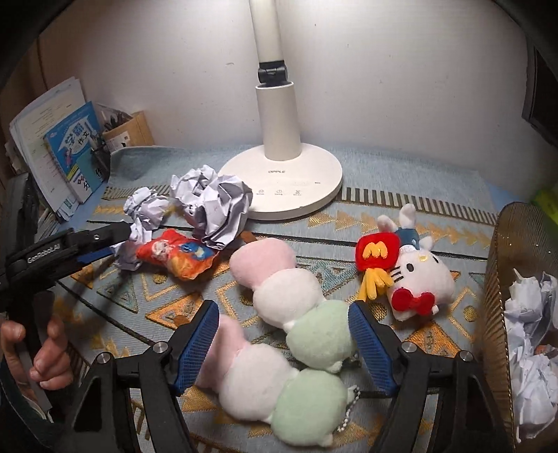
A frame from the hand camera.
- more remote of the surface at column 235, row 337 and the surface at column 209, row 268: the surface at column 209, row 268
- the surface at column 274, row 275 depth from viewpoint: 14.4cm
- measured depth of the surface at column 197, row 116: 29.9cm
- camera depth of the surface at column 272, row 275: 14.5cm
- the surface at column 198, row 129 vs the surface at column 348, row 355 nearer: the surface at column 348, row 355
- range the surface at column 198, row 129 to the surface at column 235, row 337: 34.8cm
